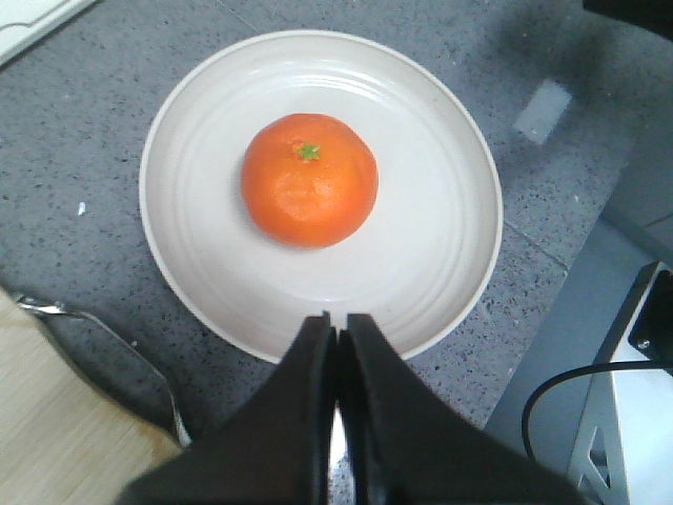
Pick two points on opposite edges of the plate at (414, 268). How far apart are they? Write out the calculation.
Actual size ≈ 19.8 cm
Edge pixels: (140, 199), (499, 190)
Size in pixels = sqrt((499 - 140)^2 + (199 - 190)^2) = 359 px
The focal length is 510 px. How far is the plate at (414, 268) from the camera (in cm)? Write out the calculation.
Distance = focal length * actual size / size in pixels = 510 * 19.8 / 359 = 28.1 cm
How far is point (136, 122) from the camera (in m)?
0.302
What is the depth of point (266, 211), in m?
0.251
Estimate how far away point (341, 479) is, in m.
0.255
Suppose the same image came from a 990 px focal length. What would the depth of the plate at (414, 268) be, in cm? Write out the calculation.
Distance = focal length * actual size / size in pixels = 990 * 19.8 / 359 = 54.6 cm
